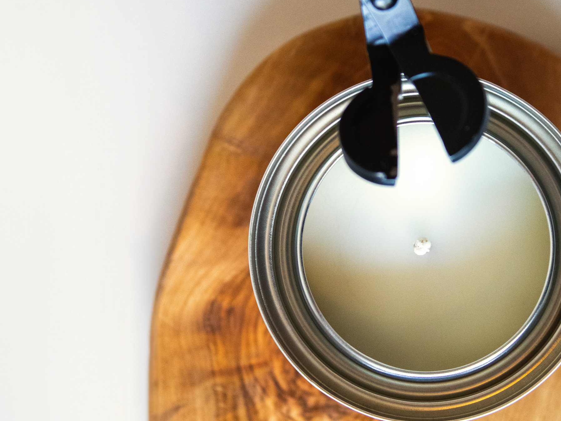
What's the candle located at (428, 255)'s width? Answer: 0.065m
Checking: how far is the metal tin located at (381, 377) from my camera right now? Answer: 0.191m
